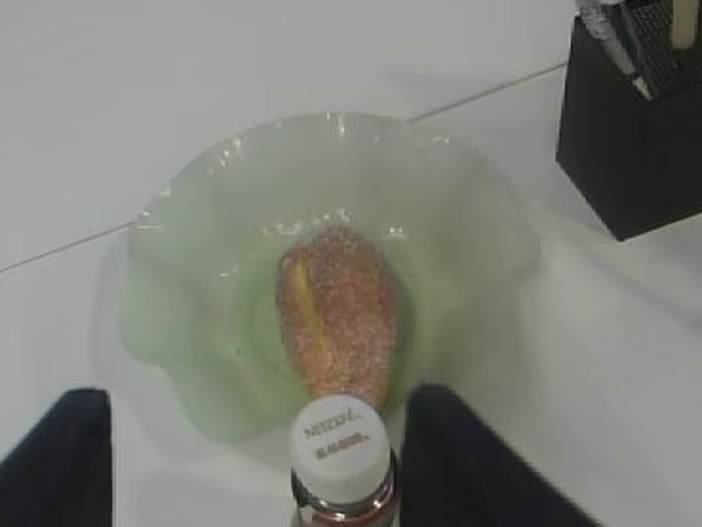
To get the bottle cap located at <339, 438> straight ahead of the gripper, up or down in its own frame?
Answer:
down
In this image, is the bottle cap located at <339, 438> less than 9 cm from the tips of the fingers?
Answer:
no
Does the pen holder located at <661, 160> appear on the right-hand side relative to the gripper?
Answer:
yes
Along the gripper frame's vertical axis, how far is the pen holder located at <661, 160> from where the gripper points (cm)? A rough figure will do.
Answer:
8 cm down
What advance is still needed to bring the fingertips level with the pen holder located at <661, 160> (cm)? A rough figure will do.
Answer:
36 cm
